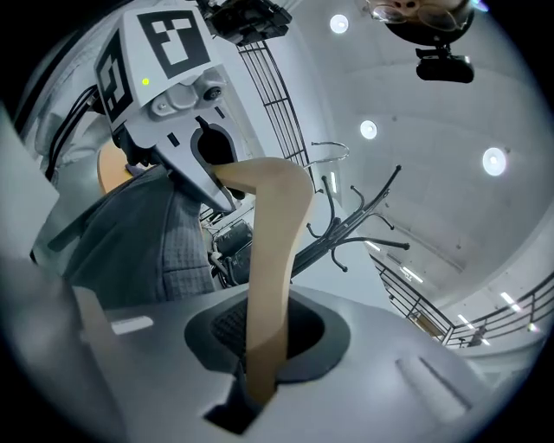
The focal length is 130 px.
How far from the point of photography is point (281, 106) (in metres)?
2.984

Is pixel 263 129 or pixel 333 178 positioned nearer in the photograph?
pixel 263 129

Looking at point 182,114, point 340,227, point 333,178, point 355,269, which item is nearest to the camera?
point 182,114

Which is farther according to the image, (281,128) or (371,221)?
(371,221)

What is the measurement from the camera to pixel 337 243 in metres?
0.408

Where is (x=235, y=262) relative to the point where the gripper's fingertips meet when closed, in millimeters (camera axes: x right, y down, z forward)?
(-924, 913, 2696)

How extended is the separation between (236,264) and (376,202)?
2.832 meters

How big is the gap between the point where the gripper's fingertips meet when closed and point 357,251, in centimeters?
302.7

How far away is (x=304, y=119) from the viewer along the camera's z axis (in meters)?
3.401

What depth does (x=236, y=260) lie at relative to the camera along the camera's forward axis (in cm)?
286.8

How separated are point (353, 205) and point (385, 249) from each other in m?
2.672

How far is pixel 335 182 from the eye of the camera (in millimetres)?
4996

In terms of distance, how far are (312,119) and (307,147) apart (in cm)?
91.3

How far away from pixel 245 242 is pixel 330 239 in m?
3.036

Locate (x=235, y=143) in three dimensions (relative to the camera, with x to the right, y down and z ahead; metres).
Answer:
(-0.051, -0.094, 0.143)

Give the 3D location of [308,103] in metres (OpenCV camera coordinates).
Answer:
(0.976, -3.520, 3.111)

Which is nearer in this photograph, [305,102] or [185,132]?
[185,132]

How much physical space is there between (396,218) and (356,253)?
376.5 cm

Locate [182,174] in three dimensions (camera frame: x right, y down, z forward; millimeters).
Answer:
(-80, -39, 94)

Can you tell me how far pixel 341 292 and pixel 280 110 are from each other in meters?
4.583

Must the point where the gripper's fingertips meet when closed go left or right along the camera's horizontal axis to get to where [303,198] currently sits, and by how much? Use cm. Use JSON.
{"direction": "right", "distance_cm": 2.9}

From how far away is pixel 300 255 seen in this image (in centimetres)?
41.8

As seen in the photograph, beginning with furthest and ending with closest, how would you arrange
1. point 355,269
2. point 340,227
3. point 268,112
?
point 268,112, point 355,269, point 340,227

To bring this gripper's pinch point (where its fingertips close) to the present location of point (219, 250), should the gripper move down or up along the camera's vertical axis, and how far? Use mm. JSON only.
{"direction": "down", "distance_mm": 720}

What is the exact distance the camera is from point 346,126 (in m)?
3.452

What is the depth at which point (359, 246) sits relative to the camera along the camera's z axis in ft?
8.493

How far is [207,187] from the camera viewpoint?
0.377 ft
